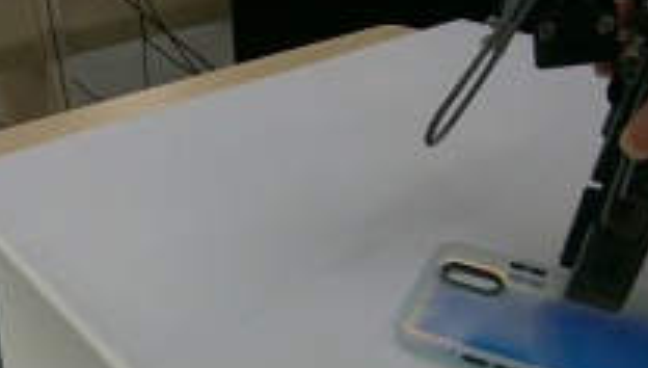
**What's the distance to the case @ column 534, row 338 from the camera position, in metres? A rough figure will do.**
0.29 meters

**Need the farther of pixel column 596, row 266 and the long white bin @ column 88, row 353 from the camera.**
pixel column 596, row 266

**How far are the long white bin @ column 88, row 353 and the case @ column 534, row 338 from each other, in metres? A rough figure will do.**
0.21 meters

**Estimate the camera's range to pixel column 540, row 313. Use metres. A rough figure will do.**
0.30 meters

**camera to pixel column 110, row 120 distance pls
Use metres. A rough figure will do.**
0.53 meters

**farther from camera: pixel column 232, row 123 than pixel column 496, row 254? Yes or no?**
yes

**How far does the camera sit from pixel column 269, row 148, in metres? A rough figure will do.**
0.46 meters

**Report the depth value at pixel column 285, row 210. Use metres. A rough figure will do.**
0.38 meters

